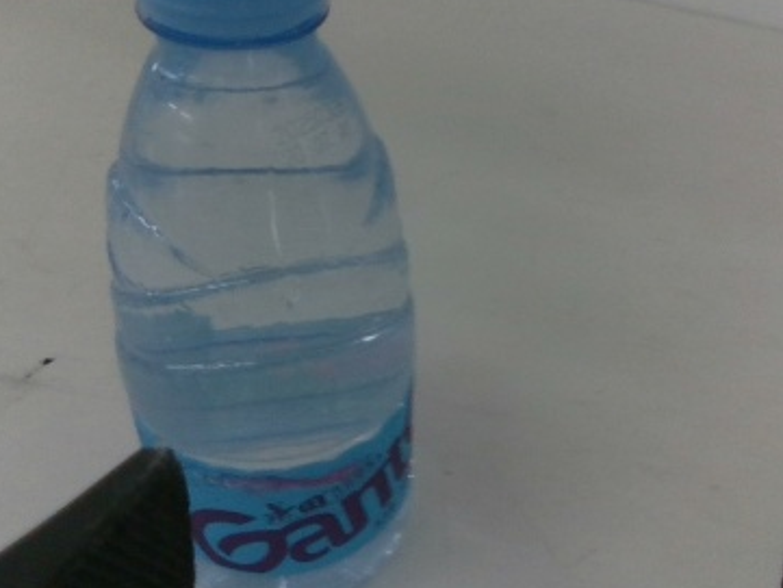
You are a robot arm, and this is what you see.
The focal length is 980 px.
[INFO] pre-approach gripper alignment for the bottle: left: 0.04 m, up: 0.00 m
[INFO] the bottle depth along approach from the jaw tips: 0.07 m
[INFO] lateral move to align with the blue label near (280, 521): left: 0.04 m
[INFO] fingertip plane to the blue label near (280, 521): 0.08 m
